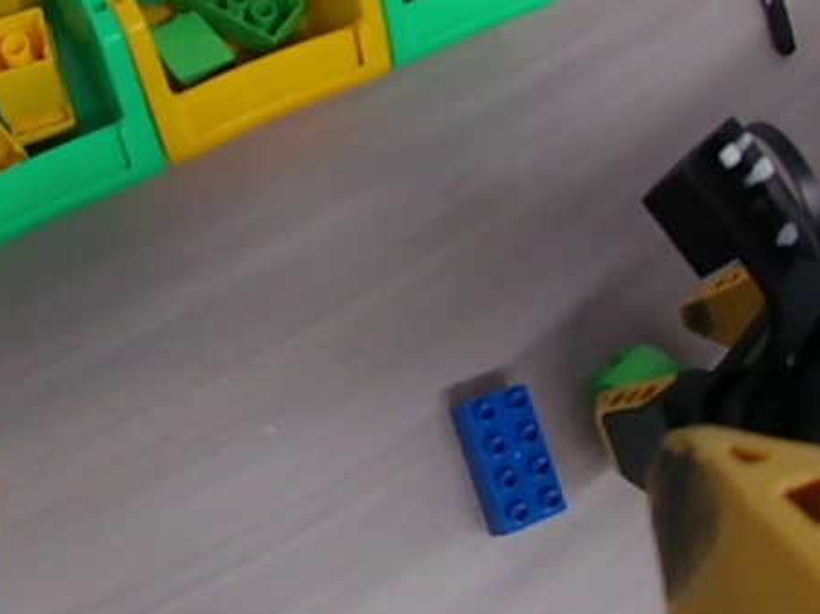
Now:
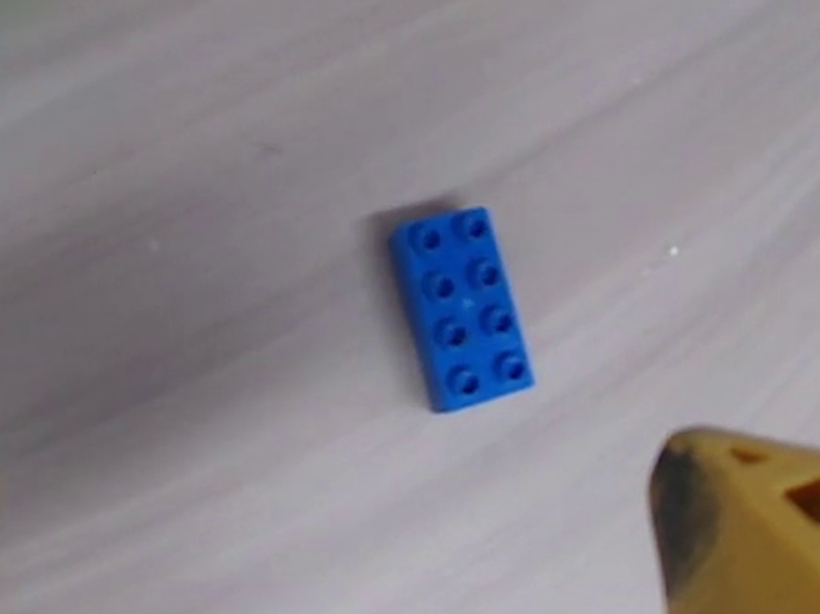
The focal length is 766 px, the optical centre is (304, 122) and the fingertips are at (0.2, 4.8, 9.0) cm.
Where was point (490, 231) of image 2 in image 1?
[529, 402]
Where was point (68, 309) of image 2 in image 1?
[205, 483]
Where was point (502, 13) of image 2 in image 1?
[529, 224]
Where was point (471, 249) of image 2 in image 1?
[517, 416]
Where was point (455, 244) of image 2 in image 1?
[505, 413]
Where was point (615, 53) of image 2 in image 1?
[616, 246]
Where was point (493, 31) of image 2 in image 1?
[522, 239]
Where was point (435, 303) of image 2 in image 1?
[492, 457]
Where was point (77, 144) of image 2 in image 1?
[202, 353]
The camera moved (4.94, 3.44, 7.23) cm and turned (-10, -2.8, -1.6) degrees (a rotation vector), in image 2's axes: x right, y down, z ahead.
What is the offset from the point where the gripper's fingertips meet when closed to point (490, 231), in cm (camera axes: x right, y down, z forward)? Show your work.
Match in image 1: (529, 402)
Lens distortion: too large to triangulate
Depth ~ 24.5 cm
Right of the camera ~ 6.1 cm
Down from the camera ~ 3.6 cm
Offset = (right, down, depth) - fingertips = (6.1, 3.6, 24.5) - (0.2, 4.8, 9.0) = (5.9, -1.2, 15.5) cm
Would closing now pinch that exact spot? no
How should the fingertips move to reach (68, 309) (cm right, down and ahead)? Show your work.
Match in image 1: (205, 483)
Lens distortion: small
Corrected for the turn = (205, 483) rotated by (10, 2.8, 1.6) degrees = (240, 327)
Disparity in x = 240 - 68 = 172 px
Pixels from centre = 240 - 304 = -64 px
Depth = (focal length * move right - pixels from centre * move ahead) / disparity = (766 * 4.94 - (-64) * 7.23) / 172 = (3784.04 - (-462.72)) / 172 = 4246.76 / 172 = 24.7 cm
Right of the camera ~ -8.1 cm
Down from the camera ~ 6.4 cm
Offset = (right, down, depth) - fingertips = (-8.1, 6.4, 24.7) - (0.2, 4.8, 9.0) = (-8.3, 1.6, 15.7) cm
Would closing now pinch that exact spot? no
